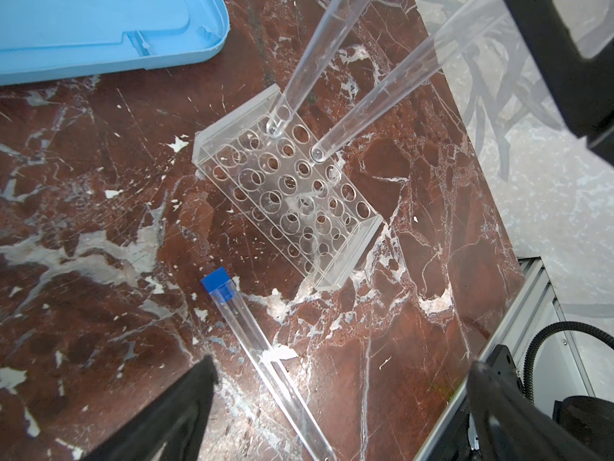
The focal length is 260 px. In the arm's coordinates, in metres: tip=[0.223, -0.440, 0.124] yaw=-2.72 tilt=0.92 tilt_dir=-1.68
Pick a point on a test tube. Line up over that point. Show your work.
Test tube: at (219, 285)
Going straight down, the gripper lands at: (249, 347)
Error right in the image ≈ -0.027 m
Error up in the image ≈ 0.037 m
Image right, in the arm's axes = (cos(yaw), sin(yaw)) = (cos(-2.72), sin(-2.72)) = (-0.912, -0.409)
Image up, in the arm's axes = (-sin(yaw), cos(yaw)) = (0.409, -0.912)
Move = error right × image right + error up × image up = -0.027 × (-0.912, -0.409) + 0.037 × (0.409, -0.912) = (0.040, -0.023) m
Target = tip + move = (0.223, -0.440) + (0.040, -0.023) = (0.263, -0.463) m
Length of the move = √(0.040² + (-0.023)²) = 0.046 m
Lined up before moving (within 0.02 m)? 0.046 ≥ 0.02, so no
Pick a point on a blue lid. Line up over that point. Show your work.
Blue lid: at (37, 40)
Going straight down, the gripper lands at: (249, 347)
Error right in the image ≈ -0.136 m
Error up in the image ≈ 0.161 m
Image right, in the arm's axes = (cos(yaw), sin(yaw)) = (cos(-2.72), sin(-2.72)) = (-0.912, -0.409)
Image up, in the arm's axes = (-sin(yaw), cos(yaw)) = (0.409, -0.912)
Move = error right × image right + error up × image up = -0.136 × (-0.912, -0.409) + 0.161 × (0.409, -0.912) = (0.190, -0.091) m
Target = tip + move = (0.223, -0.440) + (0.190, -0.091) = (0.413, -0.531) m
Length of the move = √(0.190² + (-0.091)²) = 0.211 m
Lined up before moving (within 0.02 m)? 0.211 ≥ 0.02, so no
